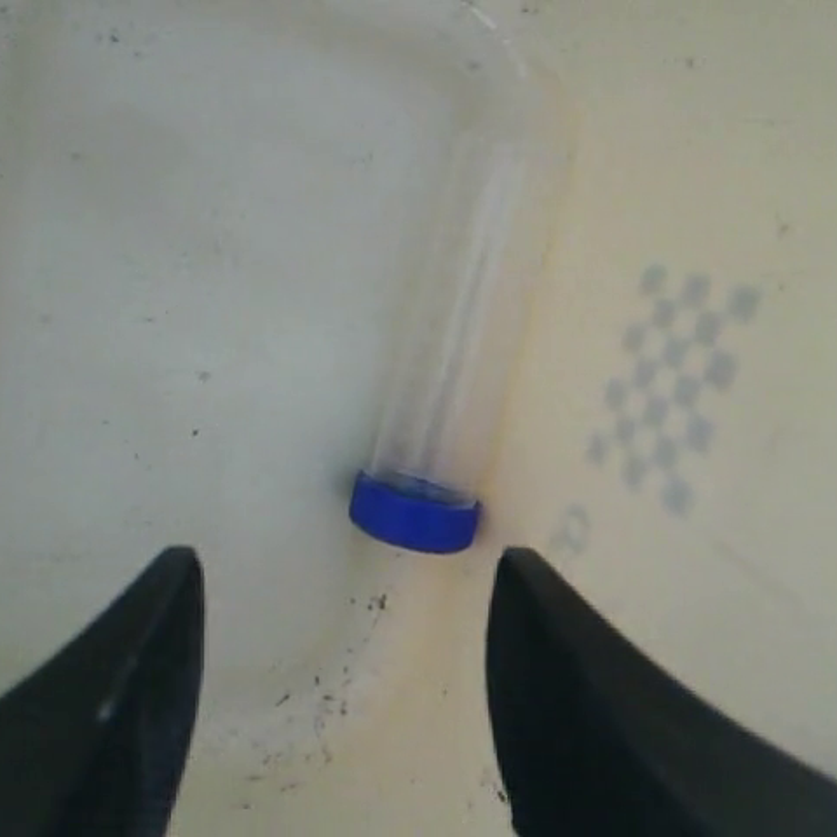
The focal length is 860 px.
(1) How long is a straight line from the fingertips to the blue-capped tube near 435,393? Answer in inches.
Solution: 4.9
